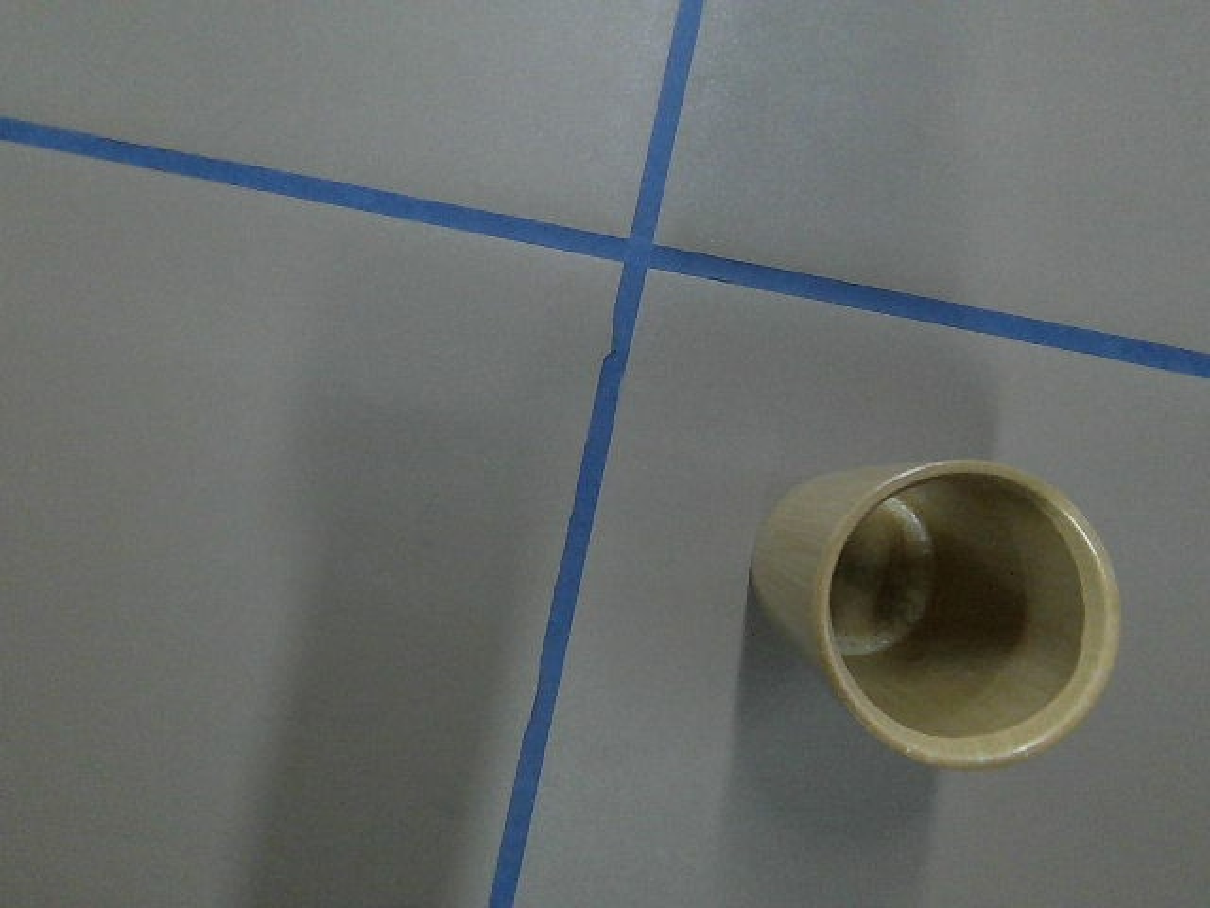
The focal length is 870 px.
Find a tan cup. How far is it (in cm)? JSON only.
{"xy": [942, 608], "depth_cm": 34.7}
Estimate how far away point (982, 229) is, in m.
0.37
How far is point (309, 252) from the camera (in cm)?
37.2
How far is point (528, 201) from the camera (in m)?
0.37
